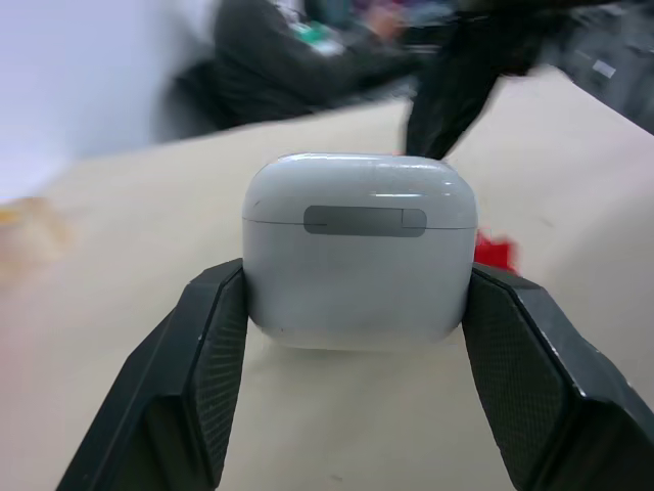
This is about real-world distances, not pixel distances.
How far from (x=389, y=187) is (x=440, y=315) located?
0.101 ft

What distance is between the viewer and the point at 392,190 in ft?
0.277

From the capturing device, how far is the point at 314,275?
8.9cm

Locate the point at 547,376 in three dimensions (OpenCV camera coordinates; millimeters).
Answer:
(35, 20, 61)

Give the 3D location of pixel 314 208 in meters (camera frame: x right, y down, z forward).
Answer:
(-0.002, -0.008, 0.085)

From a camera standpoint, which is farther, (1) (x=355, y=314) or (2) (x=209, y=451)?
(1) (x=355, y=314)

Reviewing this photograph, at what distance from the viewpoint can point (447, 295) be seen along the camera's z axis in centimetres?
8.9

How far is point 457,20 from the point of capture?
0.162 meters

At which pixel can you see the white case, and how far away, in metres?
[357,246], 0.087 metres

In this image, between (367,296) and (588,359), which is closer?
(588,359)

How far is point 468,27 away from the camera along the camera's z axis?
0.528 ft

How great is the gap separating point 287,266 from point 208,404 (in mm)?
34

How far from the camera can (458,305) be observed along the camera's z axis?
0.298 feet

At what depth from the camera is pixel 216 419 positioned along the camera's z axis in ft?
0.224

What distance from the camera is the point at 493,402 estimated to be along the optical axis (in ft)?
0.260
